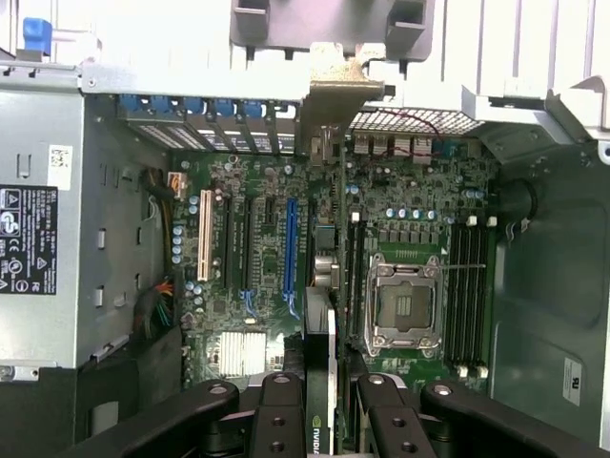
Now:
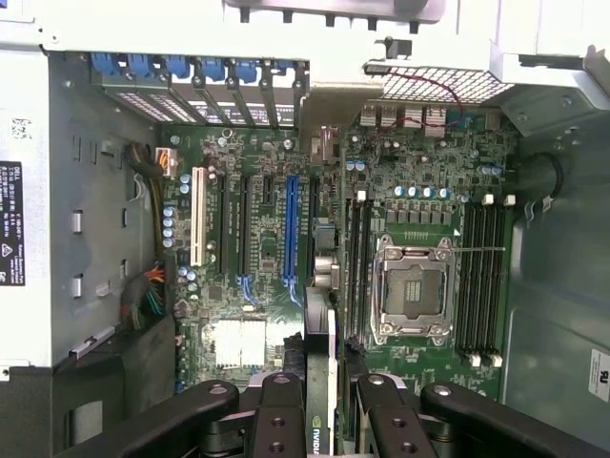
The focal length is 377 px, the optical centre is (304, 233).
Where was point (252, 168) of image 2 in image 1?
[255, 191]
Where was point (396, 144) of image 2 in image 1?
[387, 170]
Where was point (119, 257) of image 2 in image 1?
[134, 271]
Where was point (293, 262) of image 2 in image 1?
[292, 278]
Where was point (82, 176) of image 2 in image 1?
[106, 199]
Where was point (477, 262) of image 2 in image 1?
[464, 279]
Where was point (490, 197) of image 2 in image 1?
[473, 218]
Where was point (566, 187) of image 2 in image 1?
[541, 210]
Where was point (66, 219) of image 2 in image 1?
[93, 237]
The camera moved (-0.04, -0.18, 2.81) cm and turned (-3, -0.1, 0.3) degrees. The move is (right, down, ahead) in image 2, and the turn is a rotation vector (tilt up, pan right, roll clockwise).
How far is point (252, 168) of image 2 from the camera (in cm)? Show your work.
Match in image 1: (255, 191)
Lens distortion: small
Without the rotation = (255, 191) rotated by (3, 0.1, -0.3) degrees = (255, 171)
Shift in x = 255 - 252 = 3 px, too small to triangulate
Estimated depth ≈ 33.7 cm
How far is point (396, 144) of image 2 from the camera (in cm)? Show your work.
Match in image 1: (387, 170)
Lens distortion: small
Without the rotation = (387, 170) rotated by (3, 0.1, -0.3) degrees = (388, 149)
Shift in x = 388 - 396 = -8 px, too small to triangulate
Estimated depth ≈ 32.6 cm
